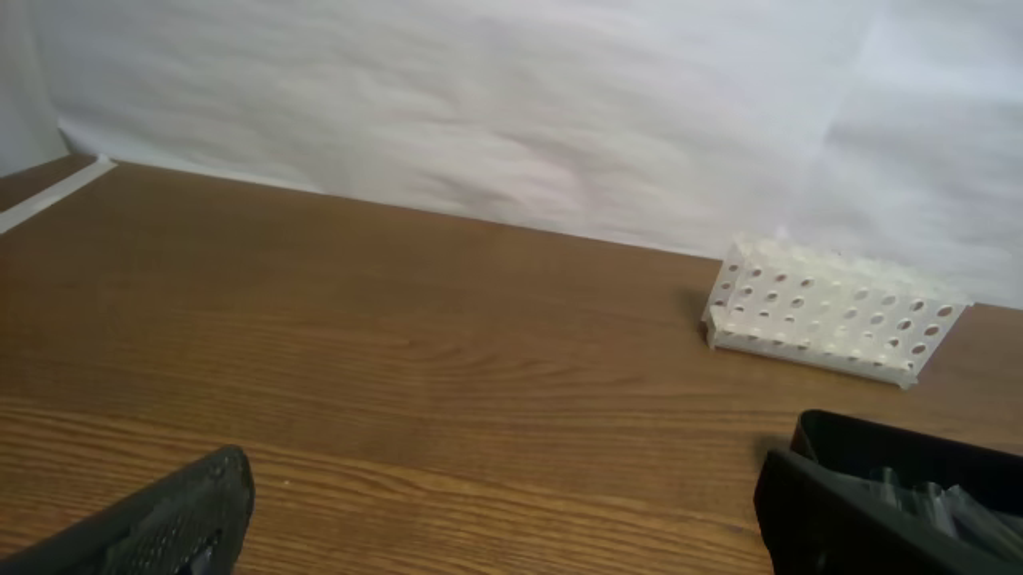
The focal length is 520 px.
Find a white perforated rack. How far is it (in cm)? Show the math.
Position in the image: (847, 313)
Endpoints: (715, 286), (943, 334)
Apparent size = sqrt((943 - 715)^2 + (334 - 286)^2) = 233 px
Actual size: about 19.6 cm
Distance from the camera = focal length * actual size / apparent size = 520 * 19.6 / 233 = 43.7 cm
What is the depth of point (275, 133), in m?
0.585
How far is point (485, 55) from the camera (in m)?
0.530
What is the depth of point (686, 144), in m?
0.570
